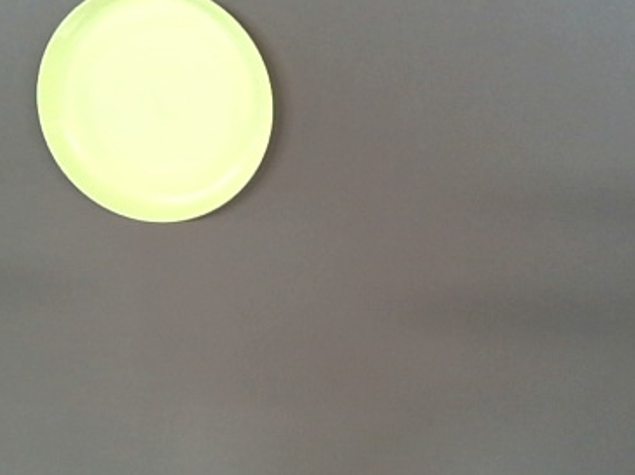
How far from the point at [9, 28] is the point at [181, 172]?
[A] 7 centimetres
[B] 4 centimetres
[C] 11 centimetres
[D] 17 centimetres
D
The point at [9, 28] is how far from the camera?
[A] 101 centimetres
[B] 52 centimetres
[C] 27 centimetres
B
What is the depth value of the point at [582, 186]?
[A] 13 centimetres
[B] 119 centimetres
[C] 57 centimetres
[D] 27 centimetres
C
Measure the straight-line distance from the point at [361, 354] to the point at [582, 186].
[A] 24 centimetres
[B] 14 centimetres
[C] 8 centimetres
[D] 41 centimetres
A
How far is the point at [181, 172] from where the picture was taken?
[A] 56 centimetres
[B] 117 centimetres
A
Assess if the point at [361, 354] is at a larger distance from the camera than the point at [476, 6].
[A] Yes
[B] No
A
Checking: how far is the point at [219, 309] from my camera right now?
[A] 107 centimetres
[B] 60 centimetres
B
